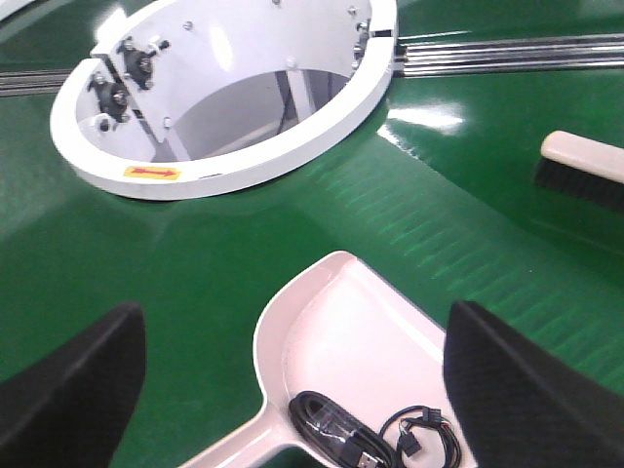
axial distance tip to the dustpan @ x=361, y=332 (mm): 278
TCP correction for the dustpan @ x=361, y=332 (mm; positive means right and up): [63, -202]
